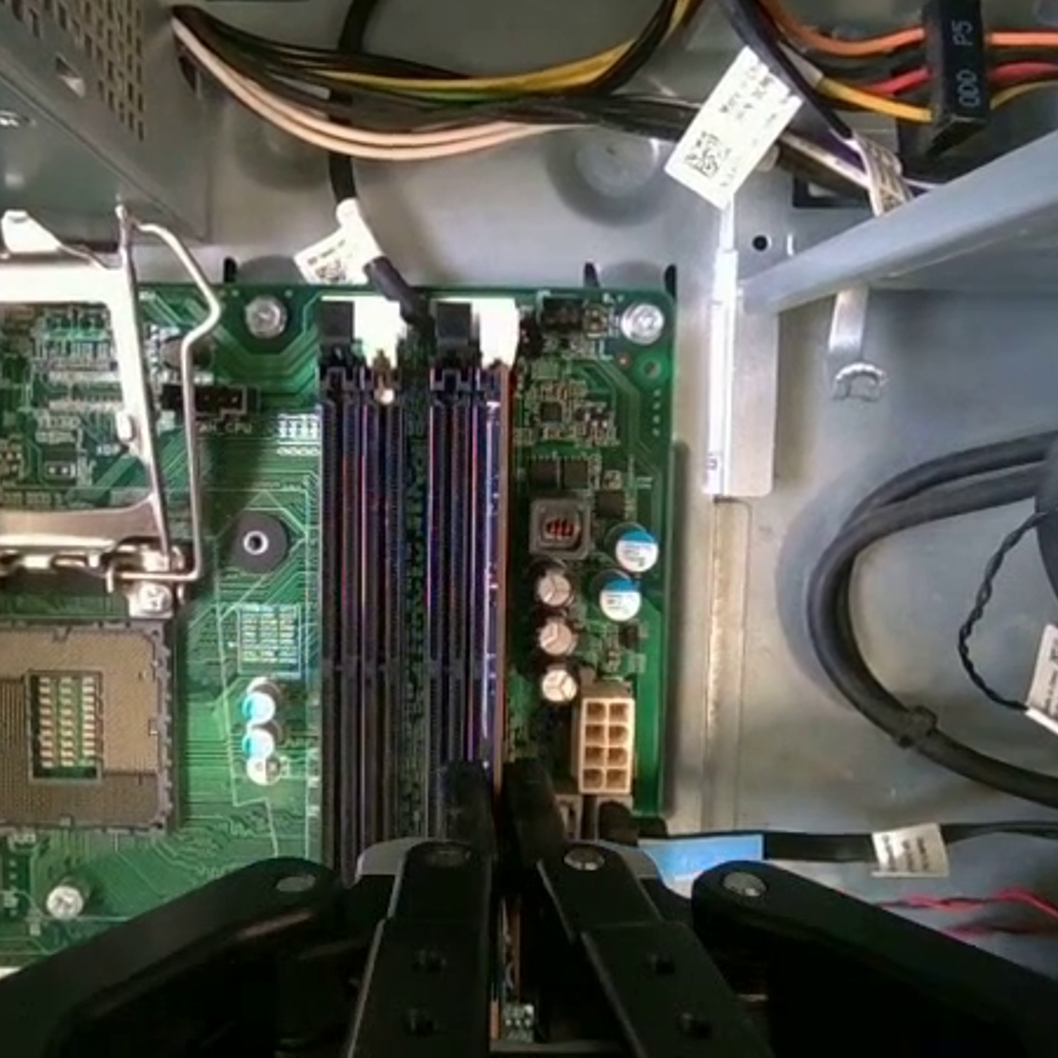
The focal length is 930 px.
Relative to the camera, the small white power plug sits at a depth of 17 centimeters.
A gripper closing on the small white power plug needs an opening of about 1 centimeter.
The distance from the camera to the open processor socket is 18 centimeters.
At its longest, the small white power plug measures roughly 2 centimeters.
